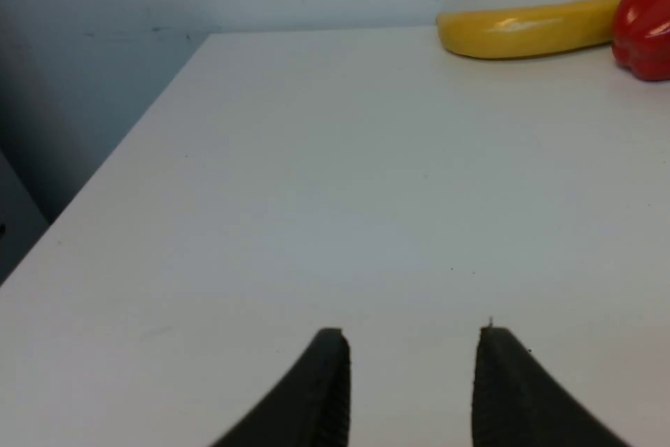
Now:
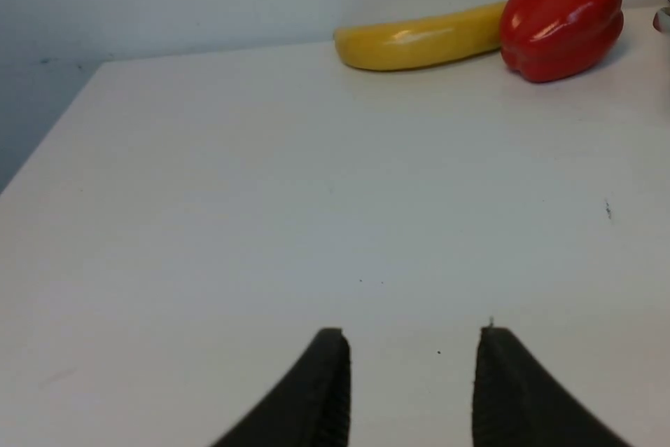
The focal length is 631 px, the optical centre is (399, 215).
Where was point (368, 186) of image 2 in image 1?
[465, 174]
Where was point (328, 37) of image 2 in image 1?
[431, 22]
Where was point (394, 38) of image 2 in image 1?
[499, 26]
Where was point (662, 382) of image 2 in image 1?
out of view
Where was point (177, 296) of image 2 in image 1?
[273, 264]
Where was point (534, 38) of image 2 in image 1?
[650, 35]
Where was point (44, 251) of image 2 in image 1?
[150, 210]
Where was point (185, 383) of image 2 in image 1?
[277, 350]
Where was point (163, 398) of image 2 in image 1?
[256, 362]
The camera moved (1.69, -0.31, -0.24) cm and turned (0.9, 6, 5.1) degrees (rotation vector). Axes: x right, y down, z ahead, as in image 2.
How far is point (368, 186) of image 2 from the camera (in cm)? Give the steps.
Same point in image 1: (465, 174)
Lens distortion: small
Without the rotation = (465, 174) rotated by (-0.9, -6, -5.1) degrees = (395, 181)
Parallax in x = 395 − 368 = 27 px
Pixels from centre = 395 − 399 = -4 px
Depth = (focal length × move right − pixels from centre × move ahead) / parallax = (631 × 1.69 − (-4) × (-0.24)) / 27 = (1066.39 − 0.96) / 27 = 1065.43 / 27 = 39.5 cm
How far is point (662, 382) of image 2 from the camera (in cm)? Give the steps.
Same point in image 1: out of view, so can't triangulate
Depth by eye ≈ 26.8 cm
